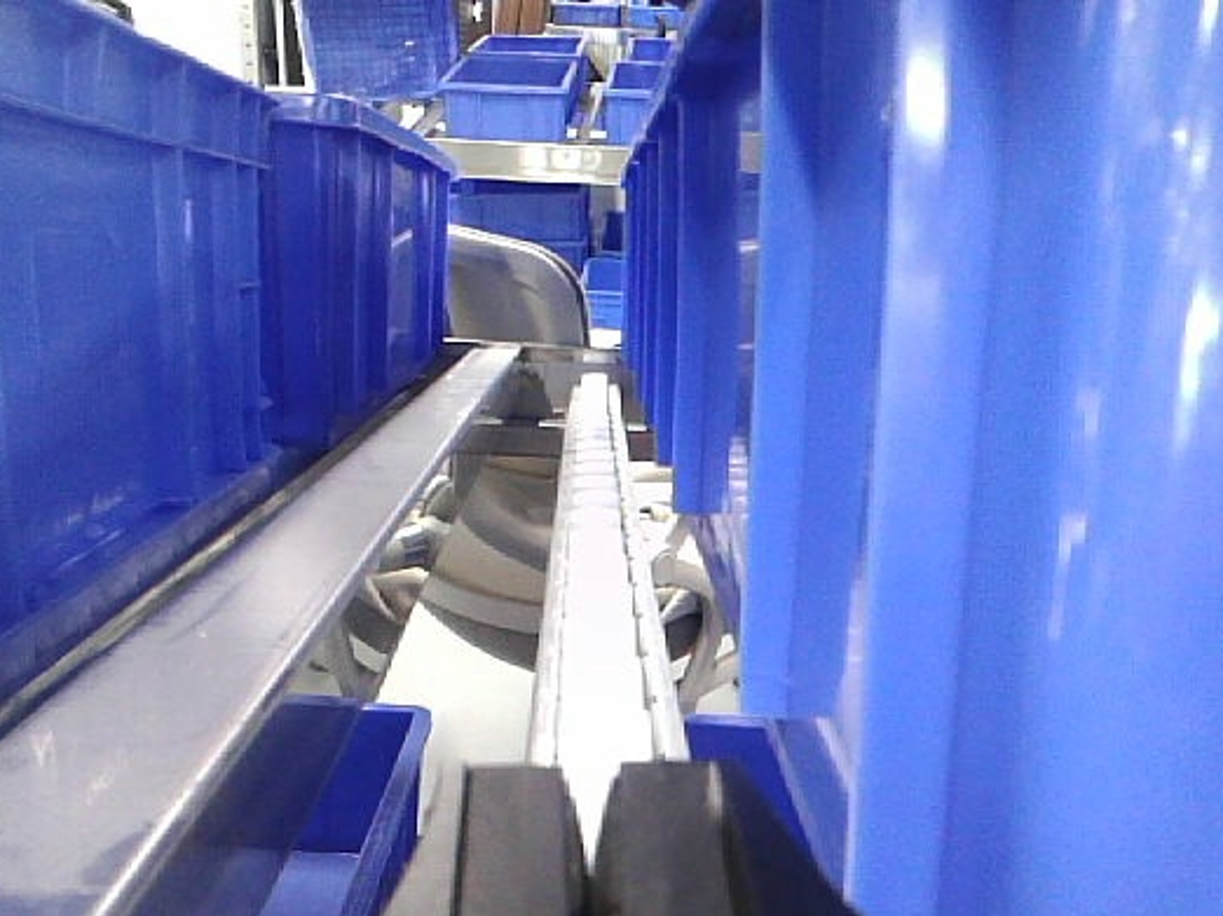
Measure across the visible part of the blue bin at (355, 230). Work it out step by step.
True span ≈ 17.0 cm
Opposite edges: (345, 434), (362, 106)
Span in pixels = √((362 − 345)² + (434 − 106)²) = 328 px
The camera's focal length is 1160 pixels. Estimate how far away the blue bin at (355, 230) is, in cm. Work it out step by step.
Distance from the camera = focal length × true span ÷ span in pixels = 1160 × 17.0 ÷ 328 = 60.1 cm
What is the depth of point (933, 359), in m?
0.180
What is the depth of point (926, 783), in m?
0.191
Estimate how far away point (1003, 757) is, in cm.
18.9
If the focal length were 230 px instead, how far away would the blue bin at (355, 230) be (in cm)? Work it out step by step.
Distance from the camera = focal length × true span ÷ span in pixels = 230 × 17.0 ÷ 328 = 11.9 cm
